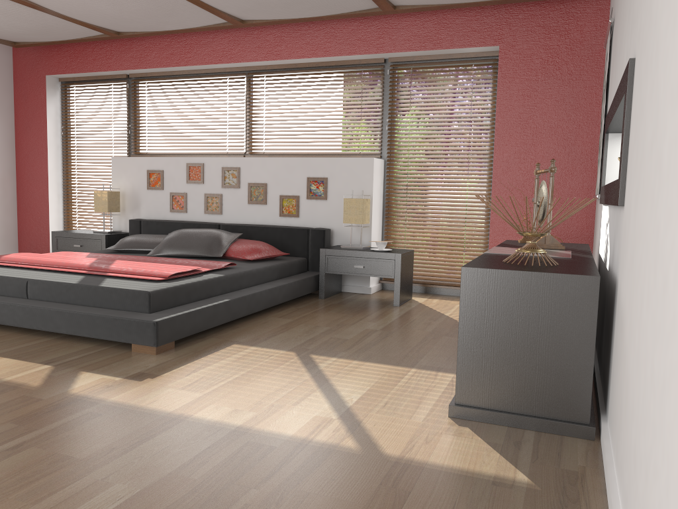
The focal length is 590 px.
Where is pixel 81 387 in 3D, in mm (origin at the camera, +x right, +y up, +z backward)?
(-1133, -585, -2586)

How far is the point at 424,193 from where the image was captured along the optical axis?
5.24 meters

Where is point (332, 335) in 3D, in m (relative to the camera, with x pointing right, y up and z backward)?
(-0.04, -0.50, -3.67)

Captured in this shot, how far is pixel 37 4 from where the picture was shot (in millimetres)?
4872

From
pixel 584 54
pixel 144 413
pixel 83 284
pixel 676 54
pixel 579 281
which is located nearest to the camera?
pixel 676 54

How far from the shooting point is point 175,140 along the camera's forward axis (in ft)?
20.2

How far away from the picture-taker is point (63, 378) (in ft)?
8.88

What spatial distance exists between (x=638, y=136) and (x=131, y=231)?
512 cm

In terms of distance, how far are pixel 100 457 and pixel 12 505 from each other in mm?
324

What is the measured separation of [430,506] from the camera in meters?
1.67

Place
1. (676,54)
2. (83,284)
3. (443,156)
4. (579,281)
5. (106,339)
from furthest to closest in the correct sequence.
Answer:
1. (443,156)
2. (83,284)
3. (106,339)
4. (579,281)
5. (676,54)

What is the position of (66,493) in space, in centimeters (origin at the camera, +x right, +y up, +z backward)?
(-78, -69, -169)

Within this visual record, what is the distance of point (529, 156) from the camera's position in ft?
15.5

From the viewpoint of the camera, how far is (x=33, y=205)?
6763 mm

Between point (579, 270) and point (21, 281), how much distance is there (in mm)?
3188

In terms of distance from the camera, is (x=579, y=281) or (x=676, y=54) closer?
(x=676, y=54)

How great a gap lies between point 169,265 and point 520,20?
330 cm

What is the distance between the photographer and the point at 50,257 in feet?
14.1

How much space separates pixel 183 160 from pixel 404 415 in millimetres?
4224

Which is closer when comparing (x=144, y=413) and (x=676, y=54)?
(x=676, y=54)

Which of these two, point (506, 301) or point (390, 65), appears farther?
point (390, 65)

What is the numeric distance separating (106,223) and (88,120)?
1190mm

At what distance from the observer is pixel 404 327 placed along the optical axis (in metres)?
3.95
